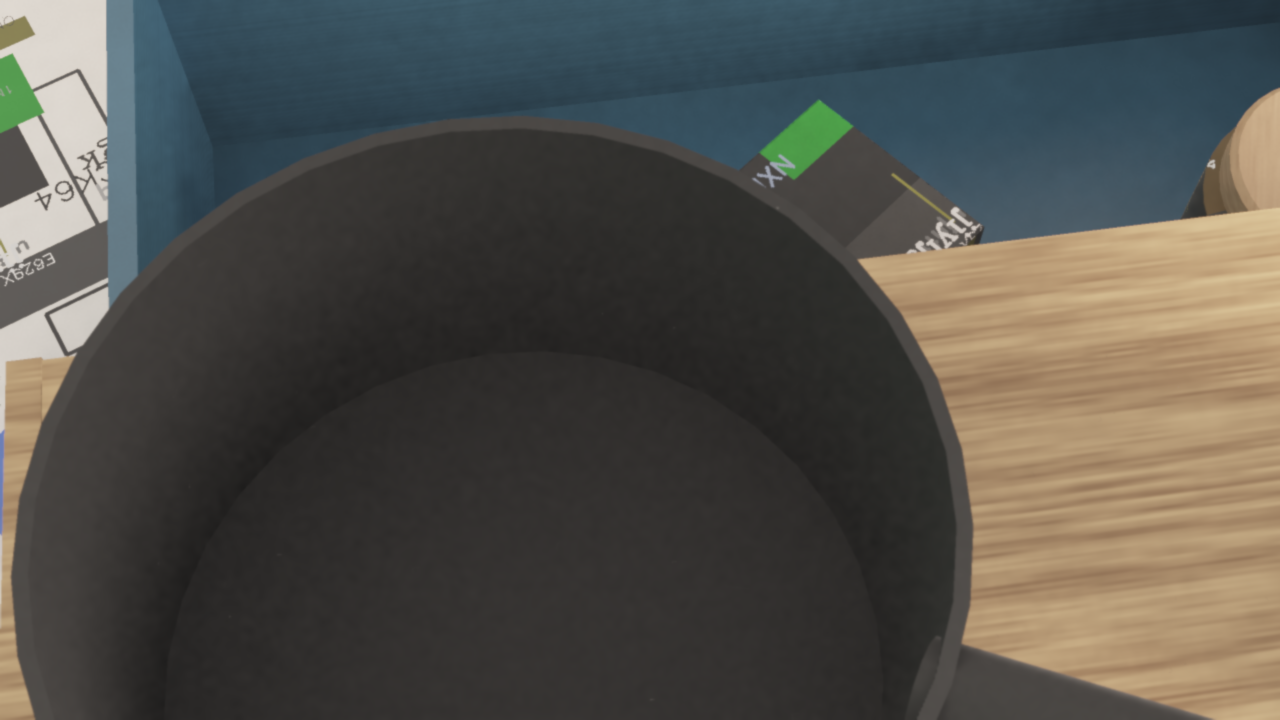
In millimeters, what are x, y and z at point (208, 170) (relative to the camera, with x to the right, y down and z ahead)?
(-151, -67, 646)

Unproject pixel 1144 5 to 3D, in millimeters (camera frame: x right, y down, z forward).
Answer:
(182, -128, 664)

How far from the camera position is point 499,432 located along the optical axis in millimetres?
435

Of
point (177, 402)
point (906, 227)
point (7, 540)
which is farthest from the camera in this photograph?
point (906, 227)

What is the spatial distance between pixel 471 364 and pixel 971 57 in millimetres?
307

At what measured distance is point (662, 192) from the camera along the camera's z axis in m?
0.374

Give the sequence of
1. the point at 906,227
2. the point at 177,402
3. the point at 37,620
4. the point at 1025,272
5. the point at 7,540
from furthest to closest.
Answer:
1. the point at 906,227
2. the point at 1025,272
3. the point at 7,540
4. the point at 177,402
5. the point at 37,620

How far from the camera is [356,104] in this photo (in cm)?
65.1

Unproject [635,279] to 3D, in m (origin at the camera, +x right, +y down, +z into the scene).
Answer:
(-0.001, -0.018, 0.407)

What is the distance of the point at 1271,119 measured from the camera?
0.542 meters

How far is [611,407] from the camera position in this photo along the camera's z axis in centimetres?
43.8

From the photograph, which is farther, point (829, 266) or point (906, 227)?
point (906, 227)

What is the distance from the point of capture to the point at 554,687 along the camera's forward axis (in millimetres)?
406

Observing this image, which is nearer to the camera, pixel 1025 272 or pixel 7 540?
pixel 7 540

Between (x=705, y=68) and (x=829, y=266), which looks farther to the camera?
(x=705, y=68)

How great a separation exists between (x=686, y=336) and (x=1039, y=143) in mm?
285

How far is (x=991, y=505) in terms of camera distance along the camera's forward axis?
0.430 meters

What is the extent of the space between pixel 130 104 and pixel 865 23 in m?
0.261

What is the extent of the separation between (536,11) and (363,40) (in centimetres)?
5.9

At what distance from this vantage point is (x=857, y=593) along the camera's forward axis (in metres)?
0.416

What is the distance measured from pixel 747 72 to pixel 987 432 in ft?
0.861

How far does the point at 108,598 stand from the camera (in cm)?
36.8

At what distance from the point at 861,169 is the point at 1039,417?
14.2cm
